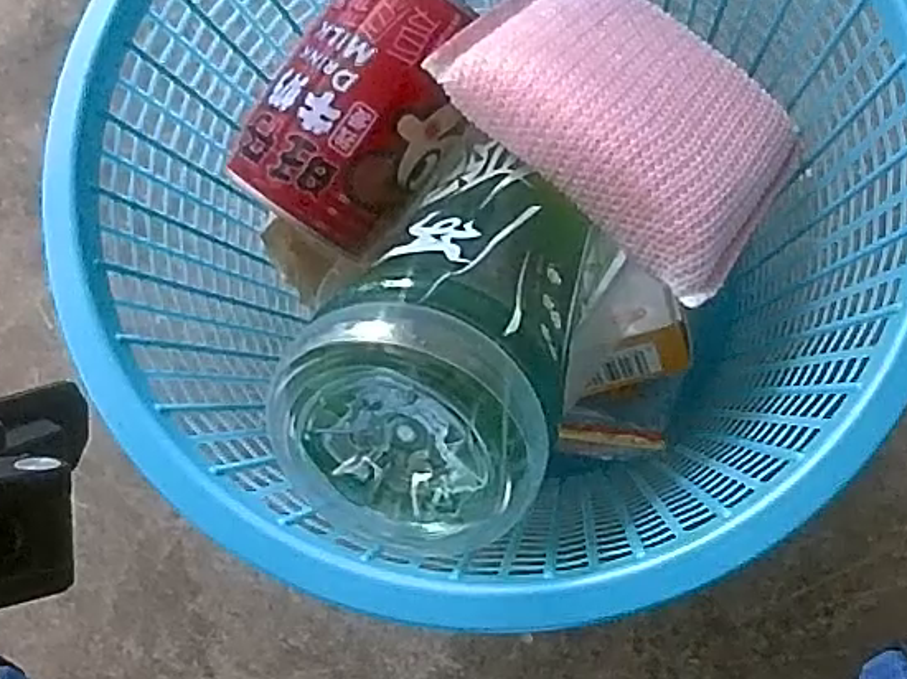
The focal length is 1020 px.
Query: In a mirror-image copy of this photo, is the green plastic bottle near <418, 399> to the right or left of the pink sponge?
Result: right
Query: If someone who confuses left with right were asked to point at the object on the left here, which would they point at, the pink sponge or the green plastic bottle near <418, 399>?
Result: the pink sponge
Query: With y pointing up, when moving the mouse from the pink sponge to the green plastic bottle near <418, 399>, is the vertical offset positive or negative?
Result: negative
